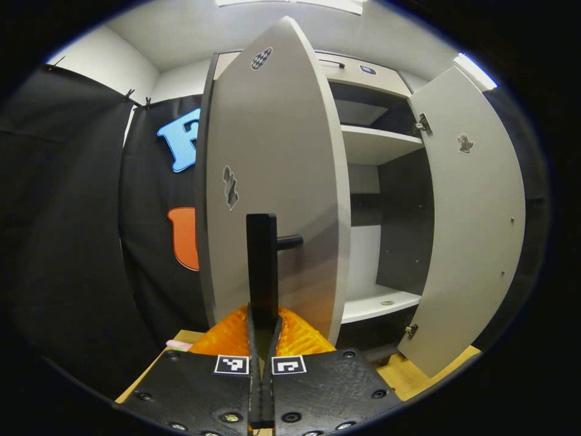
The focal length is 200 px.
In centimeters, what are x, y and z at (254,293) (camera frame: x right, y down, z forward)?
(-2.2, 5.6, 11.5)

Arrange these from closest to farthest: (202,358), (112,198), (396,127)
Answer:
1. (202,358)
2. (396,127)
3. (112,198)

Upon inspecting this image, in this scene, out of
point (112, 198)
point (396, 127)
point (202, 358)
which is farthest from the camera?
point (112, 198)

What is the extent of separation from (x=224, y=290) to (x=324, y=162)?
22.6cm

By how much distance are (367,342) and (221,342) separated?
22.49 inches

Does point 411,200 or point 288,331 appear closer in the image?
point 288,331

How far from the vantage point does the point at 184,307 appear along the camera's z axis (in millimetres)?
669

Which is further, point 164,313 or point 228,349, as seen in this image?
point 164,313

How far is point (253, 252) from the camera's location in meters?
0.116

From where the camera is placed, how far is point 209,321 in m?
0.280

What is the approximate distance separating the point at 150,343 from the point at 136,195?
2.706 ft

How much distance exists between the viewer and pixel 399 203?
0.499m

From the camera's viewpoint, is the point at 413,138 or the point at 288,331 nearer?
the point at 288,331

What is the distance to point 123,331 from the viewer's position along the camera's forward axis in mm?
443

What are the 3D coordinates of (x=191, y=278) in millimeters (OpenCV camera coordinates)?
(-395, 283, 676)

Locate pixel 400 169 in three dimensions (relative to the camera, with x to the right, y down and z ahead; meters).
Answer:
(0.316, -0.153, 0.473)

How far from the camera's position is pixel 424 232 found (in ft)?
1.264

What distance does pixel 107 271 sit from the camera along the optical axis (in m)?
0.472

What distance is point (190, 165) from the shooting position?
698 millimetres

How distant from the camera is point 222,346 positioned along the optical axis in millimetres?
77

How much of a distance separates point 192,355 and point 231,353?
0.022 meters

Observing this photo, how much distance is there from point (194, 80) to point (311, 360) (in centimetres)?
137.9

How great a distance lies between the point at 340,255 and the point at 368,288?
23.54 inches
